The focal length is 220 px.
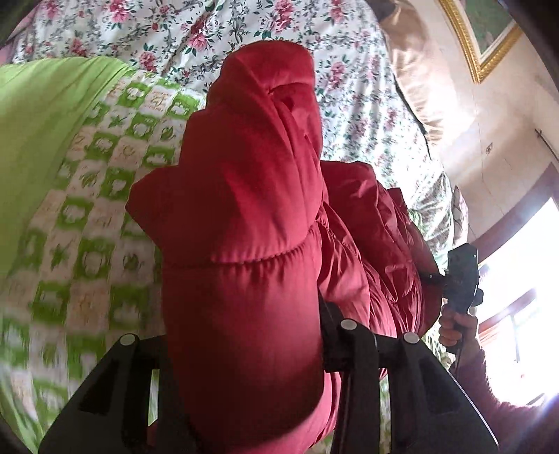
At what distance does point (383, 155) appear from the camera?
0.49m

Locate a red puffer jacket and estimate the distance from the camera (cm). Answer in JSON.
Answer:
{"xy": [244, 209], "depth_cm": 8.1}

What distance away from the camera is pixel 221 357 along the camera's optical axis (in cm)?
6.3

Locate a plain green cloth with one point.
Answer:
(38,122)

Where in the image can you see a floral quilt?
(217, 31)

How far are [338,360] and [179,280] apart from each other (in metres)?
0.07

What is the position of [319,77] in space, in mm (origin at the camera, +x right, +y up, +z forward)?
(86, 259, 295)

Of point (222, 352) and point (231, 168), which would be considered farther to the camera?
point (231, 168)

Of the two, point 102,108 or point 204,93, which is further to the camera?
point 204,93

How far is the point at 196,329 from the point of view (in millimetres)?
67

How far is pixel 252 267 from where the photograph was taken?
7.9 centimetres

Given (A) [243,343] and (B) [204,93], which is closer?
(A) [243,343]

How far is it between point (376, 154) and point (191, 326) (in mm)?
555

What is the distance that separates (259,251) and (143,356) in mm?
65

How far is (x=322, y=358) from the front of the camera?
0.241 feet

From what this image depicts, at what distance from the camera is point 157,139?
0.806ft

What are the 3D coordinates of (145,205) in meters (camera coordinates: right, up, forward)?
(-0.059, 0.011, 0.090)

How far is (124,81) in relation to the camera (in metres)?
0.20

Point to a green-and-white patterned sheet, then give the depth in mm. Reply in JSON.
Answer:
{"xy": [87, 223], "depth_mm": 157}

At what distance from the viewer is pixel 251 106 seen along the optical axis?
100 mm

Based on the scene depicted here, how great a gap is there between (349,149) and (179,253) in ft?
1.58
